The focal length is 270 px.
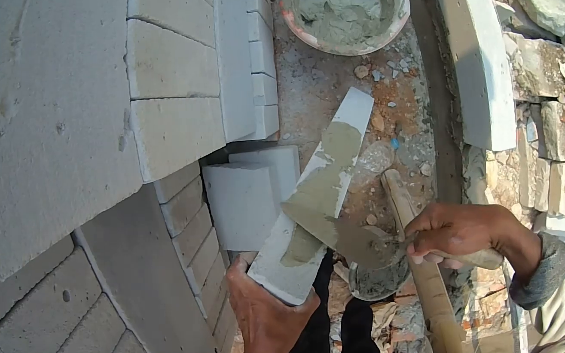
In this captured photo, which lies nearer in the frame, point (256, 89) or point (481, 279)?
point (256, 89)

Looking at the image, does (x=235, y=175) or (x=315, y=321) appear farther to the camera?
(x=235, y=175)

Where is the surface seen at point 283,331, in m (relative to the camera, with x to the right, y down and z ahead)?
(0.001, 0.178, 0.268)

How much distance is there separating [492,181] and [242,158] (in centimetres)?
89.8

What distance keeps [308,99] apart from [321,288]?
22.37 inches

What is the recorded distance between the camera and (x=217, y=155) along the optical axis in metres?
0.874

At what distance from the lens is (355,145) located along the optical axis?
0.500 metres

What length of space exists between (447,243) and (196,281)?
50.2 centimetres

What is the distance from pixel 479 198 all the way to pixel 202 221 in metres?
0.732

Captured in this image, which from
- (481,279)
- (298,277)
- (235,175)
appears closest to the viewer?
(298,277)

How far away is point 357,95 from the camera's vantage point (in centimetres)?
66.4

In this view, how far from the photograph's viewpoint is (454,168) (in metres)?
0.634

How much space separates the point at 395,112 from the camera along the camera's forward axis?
76.6 centimetres

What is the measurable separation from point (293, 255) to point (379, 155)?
601 mm

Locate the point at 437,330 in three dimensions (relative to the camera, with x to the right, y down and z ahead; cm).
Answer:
(28.9, 27.8, 36.4)

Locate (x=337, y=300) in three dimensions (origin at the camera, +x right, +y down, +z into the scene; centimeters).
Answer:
(22.6, 50.7, 98.5)

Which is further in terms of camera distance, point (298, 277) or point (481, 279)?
point (481, 279)

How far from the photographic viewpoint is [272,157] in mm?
750

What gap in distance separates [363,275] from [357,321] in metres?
0.216

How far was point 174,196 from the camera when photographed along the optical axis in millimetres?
494

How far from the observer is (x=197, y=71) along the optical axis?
29.0cm

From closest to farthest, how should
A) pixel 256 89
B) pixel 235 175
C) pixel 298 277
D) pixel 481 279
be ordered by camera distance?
1. pixel 298 277
2. pixel 256 89
3. pixel 235 175
4. pixel 481 279

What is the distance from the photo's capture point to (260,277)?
0.279 meters
